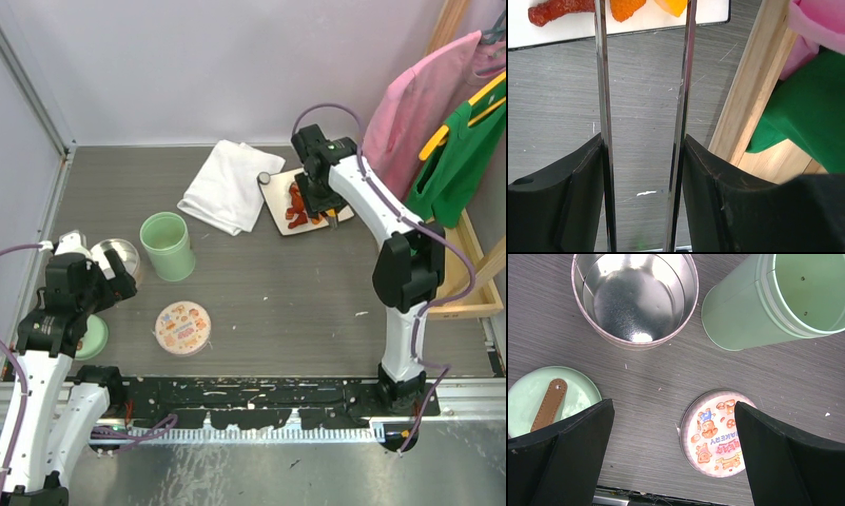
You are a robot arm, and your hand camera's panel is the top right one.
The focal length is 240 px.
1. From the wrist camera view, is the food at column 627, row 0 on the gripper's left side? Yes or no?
Yes.
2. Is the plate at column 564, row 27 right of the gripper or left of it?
Left.
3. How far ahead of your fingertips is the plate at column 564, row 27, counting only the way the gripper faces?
Approx. 10.8 cm.
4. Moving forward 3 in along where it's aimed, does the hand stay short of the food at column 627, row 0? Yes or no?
Yes.
